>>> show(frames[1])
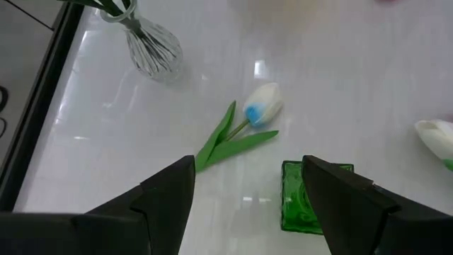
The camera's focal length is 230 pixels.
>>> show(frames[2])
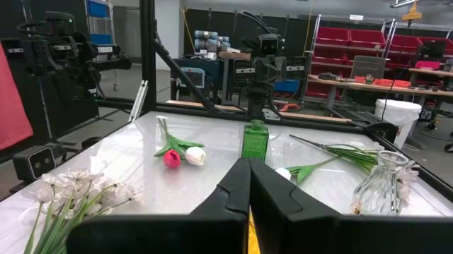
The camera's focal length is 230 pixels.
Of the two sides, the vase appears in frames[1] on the left.
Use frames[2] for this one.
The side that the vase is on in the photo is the right.
